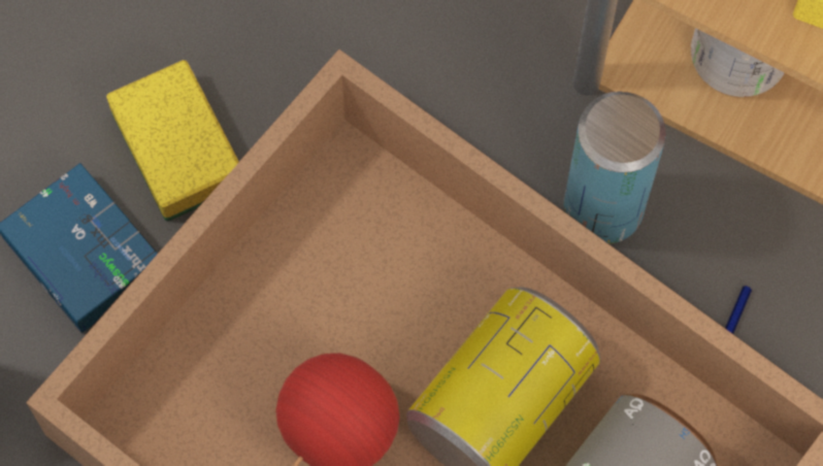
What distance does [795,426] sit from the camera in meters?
1.339

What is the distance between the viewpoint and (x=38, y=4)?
1.484m

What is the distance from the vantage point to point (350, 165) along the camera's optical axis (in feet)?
4.725

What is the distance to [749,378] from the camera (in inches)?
52.18

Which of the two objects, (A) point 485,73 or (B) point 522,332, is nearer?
(B) point 522,332

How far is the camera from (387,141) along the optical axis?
1428mm

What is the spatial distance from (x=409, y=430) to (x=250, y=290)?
5.48 inches

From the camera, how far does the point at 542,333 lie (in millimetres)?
1322

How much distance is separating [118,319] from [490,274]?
0.248m

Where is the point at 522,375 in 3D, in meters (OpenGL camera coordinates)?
(0.067, -0.086, -1.314)

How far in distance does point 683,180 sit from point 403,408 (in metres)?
0.245

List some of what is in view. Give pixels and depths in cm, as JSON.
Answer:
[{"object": "can", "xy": [614, 164], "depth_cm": 130.1}]

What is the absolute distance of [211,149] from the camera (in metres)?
1.416

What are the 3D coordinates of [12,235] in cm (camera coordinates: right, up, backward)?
(-25.8, -0.2, -139.9)

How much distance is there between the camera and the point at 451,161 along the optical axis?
1.376 meters

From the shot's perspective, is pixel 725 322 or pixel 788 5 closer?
pixel 788 5

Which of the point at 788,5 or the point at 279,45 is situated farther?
the point at 279,45

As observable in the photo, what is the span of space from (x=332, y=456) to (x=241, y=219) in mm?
178
